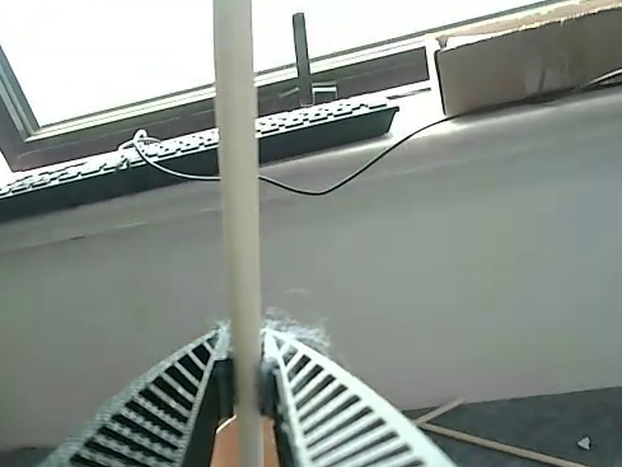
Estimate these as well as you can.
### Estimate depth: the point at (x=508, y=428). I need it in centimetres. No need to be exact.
51cm

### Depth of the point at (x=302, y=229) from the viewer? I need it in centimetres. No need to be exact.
51cm

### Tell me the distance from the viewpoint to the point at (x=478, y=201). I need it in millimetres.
488mm

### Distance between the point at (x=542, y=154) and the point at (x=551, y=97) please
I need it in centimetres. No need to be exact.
4cm

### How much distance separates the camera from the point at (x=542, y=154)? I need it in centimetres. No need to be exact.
47cm

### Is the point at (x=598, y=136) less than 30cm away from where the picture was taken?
no

